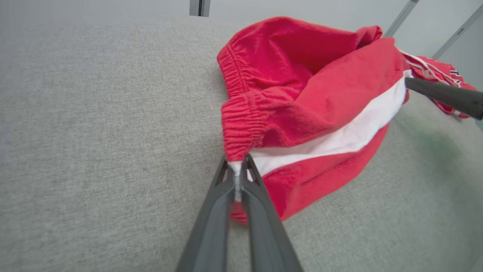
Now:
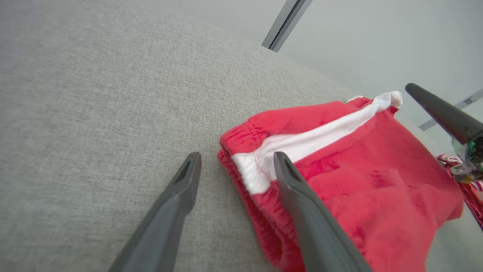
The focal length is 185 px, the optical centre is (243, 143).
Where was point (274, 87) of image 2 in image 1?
[166, 42]
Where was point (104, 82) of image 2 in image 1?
out of view
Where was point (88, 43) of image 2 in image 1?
out of view
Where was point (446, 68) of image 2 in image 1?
out of view
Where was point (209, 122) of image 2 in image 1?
[86, 84]
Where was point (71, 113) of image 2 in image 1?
out of view
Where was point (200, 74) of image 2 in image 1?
[79, 51]
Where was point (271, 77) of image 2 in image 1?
[165, 35]
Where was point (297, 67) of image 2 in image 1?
[203, 22]
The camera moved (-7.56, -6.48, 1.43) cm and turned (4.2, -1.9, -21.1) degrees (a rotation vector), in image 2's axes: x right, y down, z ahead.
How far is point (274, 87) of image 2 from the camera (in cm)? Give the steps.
Match in image 1: (166, 42)
Lens distortion: small
With the camera's turn undone = (166, 42) rotated by (-4.2, 1.9, 21.1) degrees = (213, 41)
Parallax in x = 213 - 274 = -61 px
Pixels from centre = 213 - 243 = -30 px
Depth = (focal length * move right - pixels from centre * move ahead) / parallax = (185 * (-7.56) - (-30) * 1.43) / (-61) = (-1398.6 - (-42.9)) / (-61) = -1355.7 / (-61) = 22.2 cm
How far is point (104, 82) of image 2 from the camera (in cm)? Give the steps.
Match in image 1: out of view, so can't triangulate
Depth by eye: about 12.3 cm
